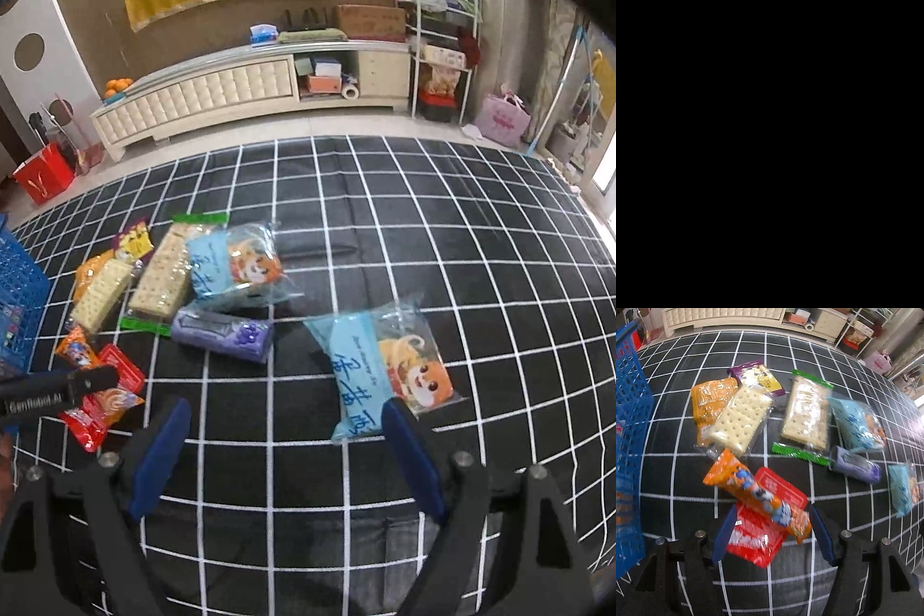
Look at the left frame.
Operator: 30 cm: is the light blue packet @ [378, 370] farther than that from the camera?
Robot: No.
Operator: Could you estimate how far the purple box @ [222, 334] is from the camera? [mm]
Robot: Roughly 195 mm.
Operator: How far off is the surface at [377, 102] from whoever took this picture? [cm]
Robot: Its depth is about 118.9 cm.
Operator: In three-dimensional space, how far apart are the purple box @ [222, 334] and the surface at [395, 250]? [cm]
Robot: The distance is about 16.1 cm.
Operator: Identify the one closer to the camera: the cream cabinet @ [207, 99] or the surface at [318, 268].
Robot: The surface at [318, 268].
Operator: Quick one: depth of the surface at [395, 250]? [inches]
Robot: Roughly 9.7 in.
